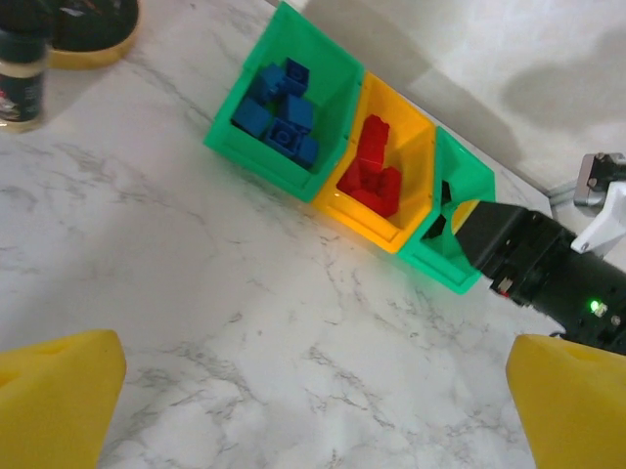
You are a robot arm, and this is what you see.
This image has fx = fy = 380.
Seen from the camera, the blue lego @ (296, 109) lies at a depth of 424 mm.
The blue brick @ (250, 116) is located 330 mm from the end effector's fingertips.
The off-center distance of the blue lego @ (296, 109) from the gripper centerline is 24 mm to the left.
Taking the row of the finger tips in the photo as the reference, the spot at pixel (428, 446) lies below it.
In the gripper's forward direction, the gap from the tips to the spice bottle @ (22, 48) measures 181 mm.
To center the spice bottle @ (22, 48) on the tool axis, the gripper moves 177 mm to the left and 57 mm up.
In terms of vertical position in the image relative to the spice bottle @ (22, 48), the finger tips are further down.
